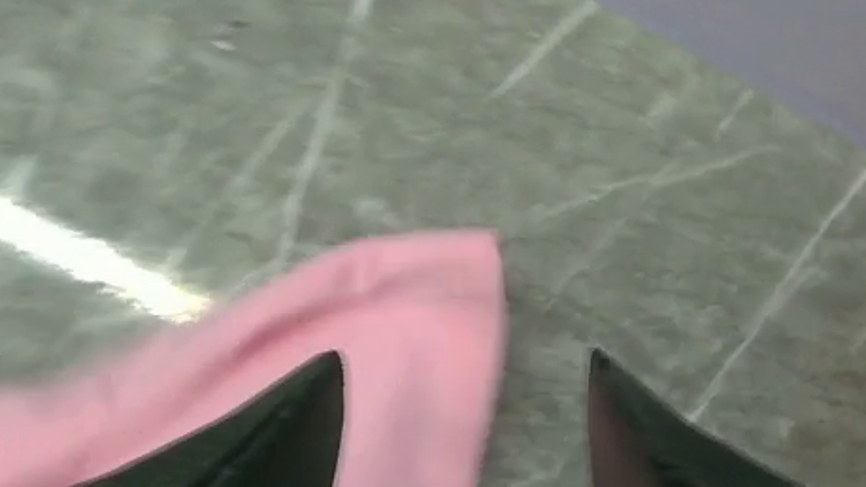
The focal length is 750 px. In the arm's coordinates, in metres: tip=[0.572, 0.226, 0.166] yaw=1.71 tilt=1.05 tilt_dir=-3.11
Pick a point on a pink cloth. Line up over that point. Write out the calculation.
Pink cloth: pixel (412, 312)
Spot straight below the gripper: (409, 387)
Error right in the picture ≈ 0.000 m
Error up in the picture ≈ 0.029 m
Picture right, in the arm's axes = (cos(yaw), sin(yaw)) = (cos(1.71), sin(1.71)) = (-0.139, 0.990)
Picture up, in the arm's axes = (-sin(yaw), cos(yaw)) = (-0.990, -0.139)
Move = error right · picture right + error up · picture up = 0.000 · (-0.139, 0.990) + 0.029 · (-0.990, -0.139) = (-0.029, -0.004) m
New position = tip + move = (0.572, 0.226) + (-0.029, -0.004) = (0.543, 0.222) m
Distance to move = √((-0.029)² + (-0.004)²) = 0.029 m
Already lined up (within 0.02 m)? 0.029 ≥ 0.02, so no
